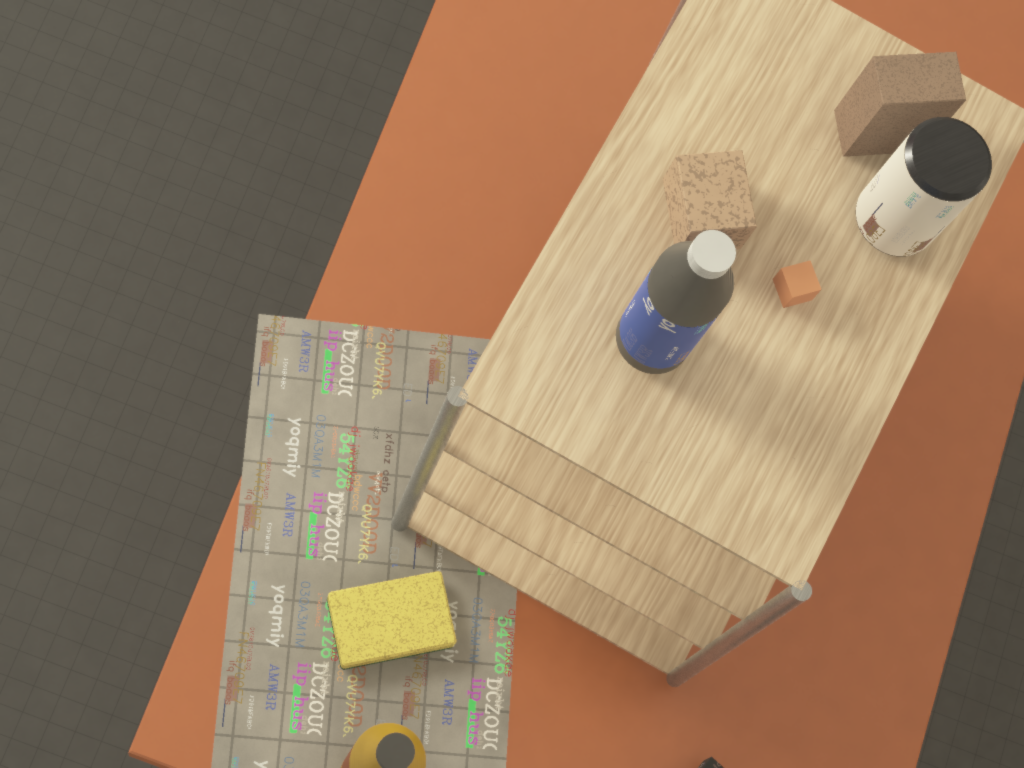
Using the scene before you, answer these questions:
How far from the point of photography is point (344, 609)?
1.85 metres

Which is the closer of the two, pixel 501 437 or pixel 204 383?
pixel 501 437

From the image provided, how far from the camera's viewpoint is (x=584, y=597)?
6.244 ft

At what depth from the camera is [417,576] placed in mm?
1866

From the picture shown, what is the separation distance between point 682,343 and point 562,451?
4.79 inches

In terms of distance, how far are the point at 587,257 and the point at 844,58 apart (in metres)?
0.28

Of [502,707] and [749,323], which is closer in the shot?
[749,323]

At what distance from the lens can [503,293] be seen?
78.12 inches

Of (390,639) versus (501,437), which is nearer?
(501,437)

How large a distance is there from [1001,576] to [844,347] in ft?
4.29

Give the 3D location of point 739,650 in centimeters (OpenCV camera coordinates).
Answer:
(20.9, 24.5, 191.7)

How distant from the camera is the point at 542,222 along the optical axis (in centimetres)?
201.2

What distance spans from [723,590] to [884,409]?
0.653 ft

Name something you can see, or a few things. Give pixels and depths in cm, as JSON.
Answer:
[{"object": "sponge", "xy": [391, 620], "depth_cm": 185.0}]

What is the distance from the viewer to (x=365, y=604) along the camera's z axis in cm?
185.1

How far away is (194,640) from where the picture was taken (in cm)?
184.2

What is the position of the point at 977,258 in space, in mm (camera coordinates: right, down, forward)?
(463, -125, 2074)

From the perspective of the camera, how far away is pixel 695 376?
5.100 ft
